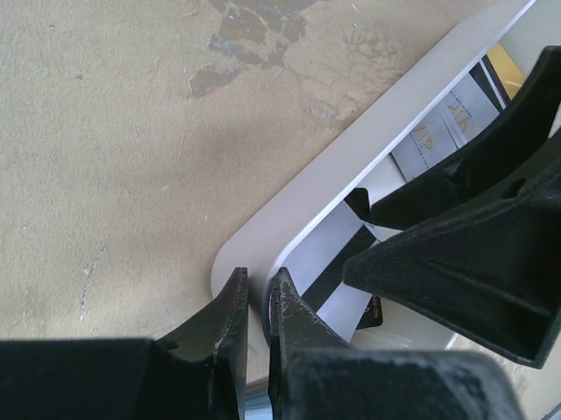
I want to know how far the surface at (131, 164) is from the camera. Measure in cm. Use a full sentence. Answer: The estimated depth of the surface at (131, 164) from the camera is 18.0 centimeters.
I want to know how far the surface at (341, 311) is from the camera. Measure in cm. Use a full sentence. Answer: The estimated depth of the surface at (341, 311) from the camera is 20.4 centimeters.
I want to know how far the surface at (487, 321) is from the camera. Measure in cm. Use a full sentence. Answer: The estimated depth of the surface at (487, 321) from the camera is 13.8 centimeters.
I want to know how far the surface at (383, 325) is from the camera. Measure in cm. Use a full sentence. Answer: The estimated depth of the surface at (383, 325) from the camera is 21.9 centimeters.
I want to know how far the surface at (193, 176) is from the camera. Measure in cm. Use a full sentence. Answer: The estimated depth of the surface at (193, 176) from the camera is 19.7 centimeters.
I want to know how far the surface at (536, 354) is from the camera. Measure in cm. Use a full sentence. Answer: The estimated depth of the surface at (536, 354) from the camera is 12.5 centimeters.
